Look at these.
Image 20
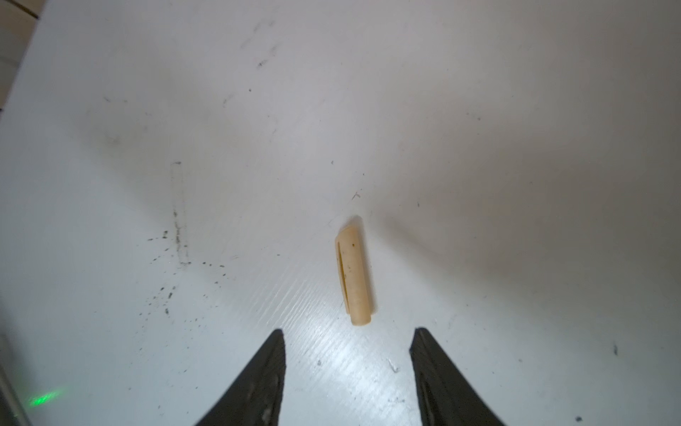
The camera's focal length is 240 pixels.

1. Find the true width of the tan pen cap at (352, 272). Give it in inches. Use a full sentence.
A gripper closing on the tan pen cap at (352, 272) needs an opening of about 0.7 inches.
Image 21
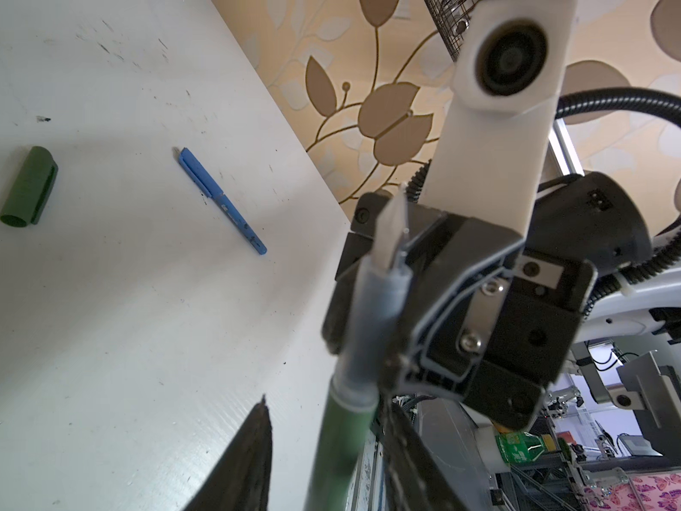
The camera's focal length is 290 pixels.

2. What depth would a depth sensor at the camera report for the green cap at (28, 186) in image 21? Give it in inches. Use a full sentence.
Along the camera's viewing axis, the green cap at (28, 186) in image 21 is 7.3 inches out.
